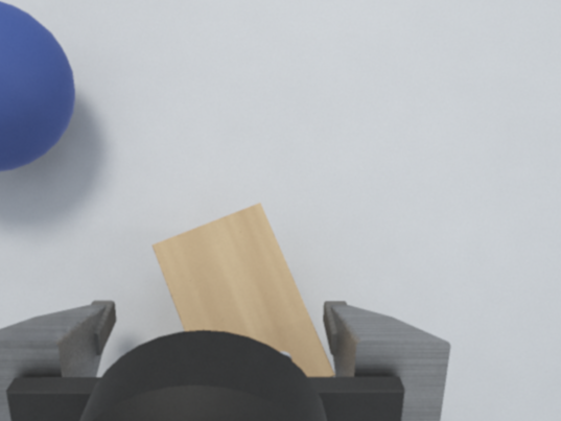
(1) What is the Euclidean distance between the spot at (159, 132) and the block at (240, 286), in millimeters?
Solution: 83 millimeters
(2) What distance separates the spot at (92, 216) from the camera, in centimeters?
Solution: 20.5 centimeters
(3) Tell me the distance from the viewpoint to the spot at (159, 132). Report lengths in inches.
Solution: 8.5 inches
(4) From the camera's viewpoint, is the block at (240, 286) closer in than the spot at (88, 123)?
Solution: yes
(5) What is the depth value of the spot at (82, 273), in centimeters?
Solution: 19.9 centimeters
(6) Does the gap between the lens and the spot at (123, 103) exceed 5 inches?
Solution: yes
